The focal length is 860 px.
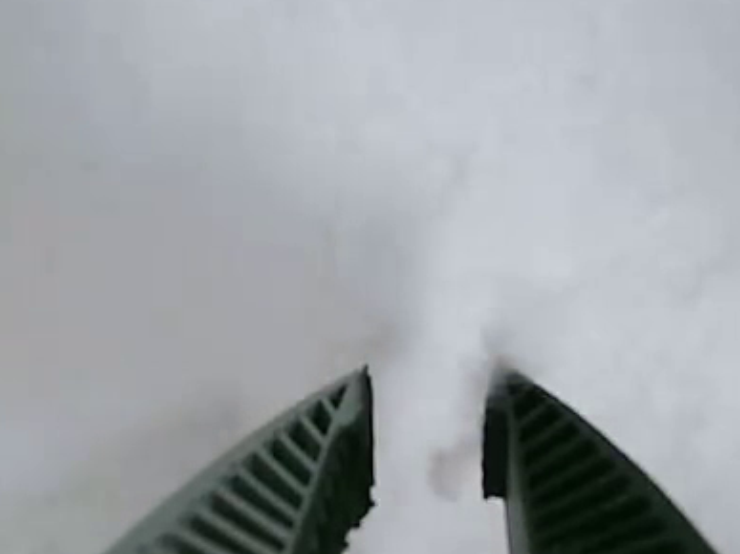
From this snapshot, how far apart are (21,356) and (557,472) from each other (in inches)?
3.63

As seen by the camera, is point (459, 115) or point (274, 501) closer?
point (274, 501)

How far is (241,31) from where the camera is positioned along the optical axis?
146mm

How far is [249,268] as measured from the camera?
146mm

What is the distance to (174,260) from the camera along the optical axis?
0.15m

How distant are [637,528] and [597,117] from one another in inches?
2.96

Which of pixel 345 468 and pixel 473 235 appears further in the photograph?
pixel 473 235

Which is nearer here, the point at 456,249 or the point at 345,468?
the point at 345,468

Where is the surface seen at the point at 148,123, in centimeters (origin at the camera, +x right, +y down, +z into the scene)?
(-3.7, -2.6, 14.7)

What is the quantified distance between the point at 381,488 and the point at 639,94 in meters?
0.08

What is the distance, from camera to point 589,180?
144mm

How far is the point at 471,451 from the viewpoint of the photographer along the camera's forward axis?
5.72 inches

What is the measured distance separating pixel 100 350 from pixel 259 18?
0.202 ft

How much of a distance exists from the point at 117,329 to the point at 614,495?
0.286ft

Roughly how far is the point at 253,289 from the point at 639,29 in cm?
7.9

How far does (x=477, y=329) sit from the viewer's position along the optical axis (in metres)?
0.14

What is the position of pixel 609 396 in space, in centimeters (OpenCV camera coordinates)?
(4.0, 2.0, 14.4)

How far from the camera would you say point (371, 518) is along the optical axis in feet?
0.48

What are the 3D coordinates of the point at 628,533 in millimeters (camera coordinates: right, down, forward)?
(27, 27, 91)

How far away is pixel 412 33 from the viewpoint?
14.5 centimetres

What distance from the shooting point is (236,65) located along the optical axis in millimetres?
146
